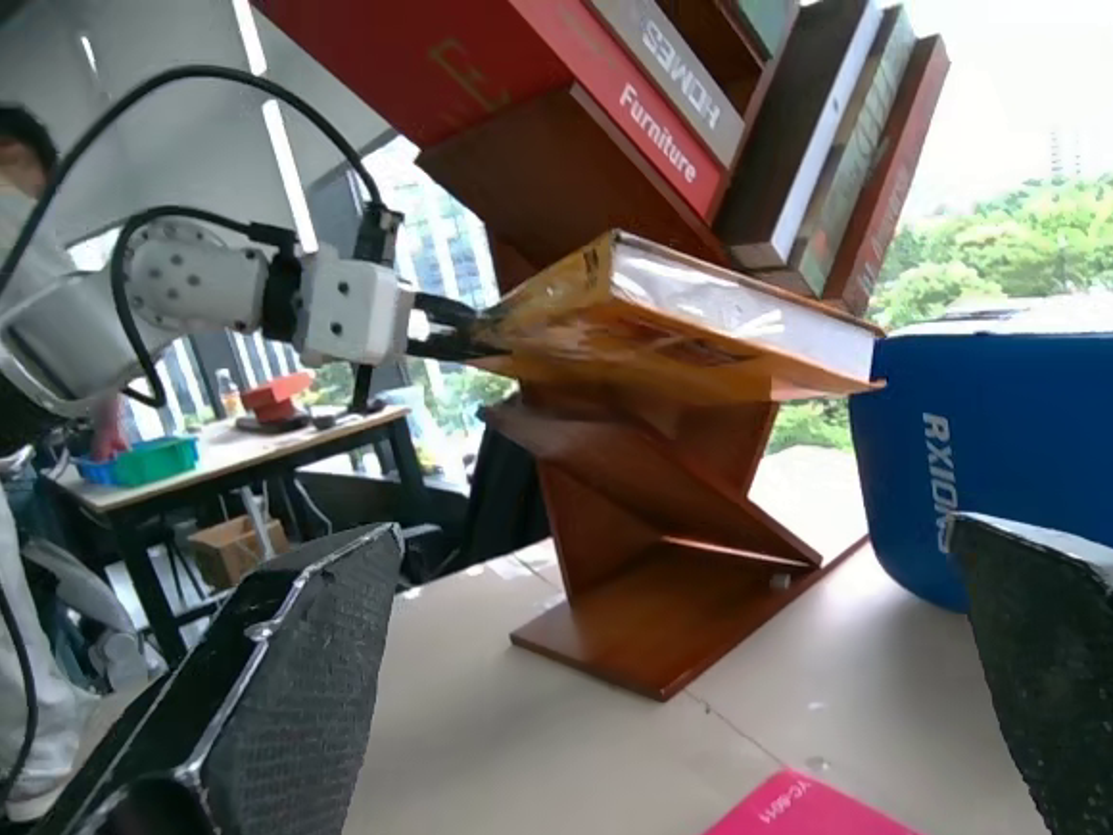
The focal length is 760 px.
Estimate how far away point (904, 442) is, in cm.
40.6
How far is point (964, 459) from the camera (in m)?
0.38
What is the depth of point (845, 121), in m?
0.49
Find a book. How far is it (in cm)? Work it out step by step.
Location: (831, 37)
Edge pixels: (758, 114), (831, 143)
Span in pixels = √((831 − 758)² + (143 − 114)²) = 79 px
Real span ≈ 5.3 cm
Depth = focal length × real span ÷ span in pixels = 760 × 5.3 ÷ 79 = 51.0 cm
